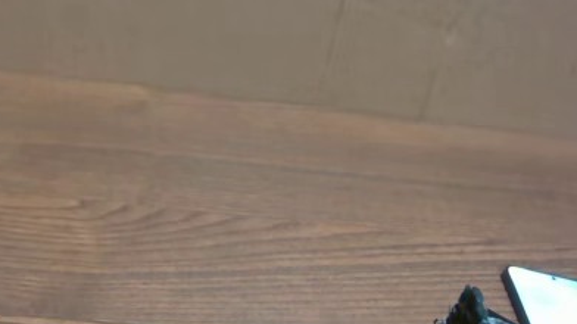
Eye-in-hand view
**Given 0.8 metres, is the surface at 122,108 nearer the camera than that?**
Yes.

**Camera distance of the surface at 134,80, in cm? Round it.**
Somewhere near 60 centimetres.

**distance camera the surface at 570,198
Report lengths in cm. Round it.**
Looks like 56 centimetres.

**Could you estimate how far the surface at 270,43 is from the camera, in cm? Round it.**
Roughly 60 centimetres from the viewpoint.

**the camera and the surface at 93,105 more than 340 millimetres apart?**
Yes.

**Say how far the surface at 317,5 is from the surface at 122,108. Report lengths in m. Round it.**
Roughly 0.26 metres.

